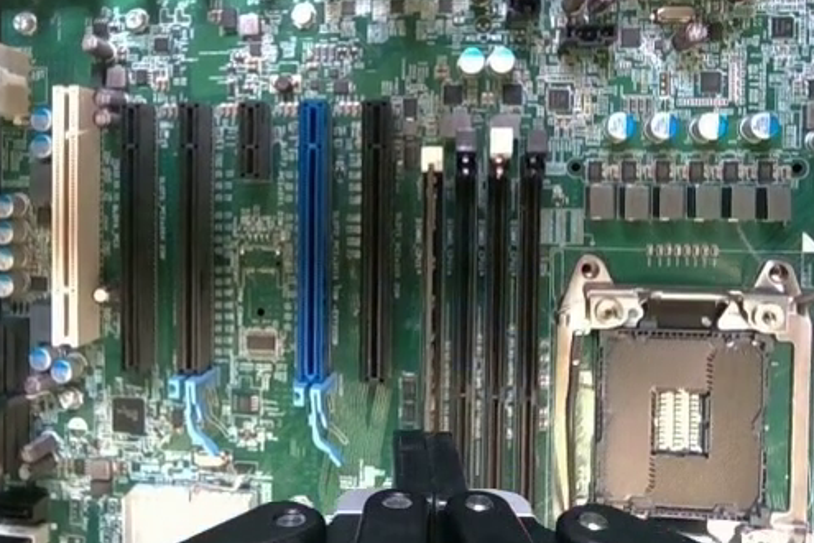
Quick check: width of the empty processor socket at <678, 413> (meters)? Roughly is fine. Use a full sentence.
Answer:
The empty processor socket at <678, 413> has a width of 0.05 meters.
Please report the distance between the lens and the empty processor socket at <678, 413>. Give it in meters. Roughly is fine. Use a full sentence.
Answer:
The empty processor socket at <678, 413> is at a depth of 0.20 meters.
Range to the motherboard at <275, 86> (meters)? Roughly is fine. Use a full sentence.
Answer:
From the lens, the motherboard at <275, 86> is about 0.21 meters away.
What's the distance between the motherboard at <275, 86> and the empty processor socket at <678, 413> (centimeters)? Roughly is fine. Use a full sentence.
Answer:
Measured point to point, the motherboard at <275, 86> and the empty processor socket at <678, 413> are 17 centimeters apart.
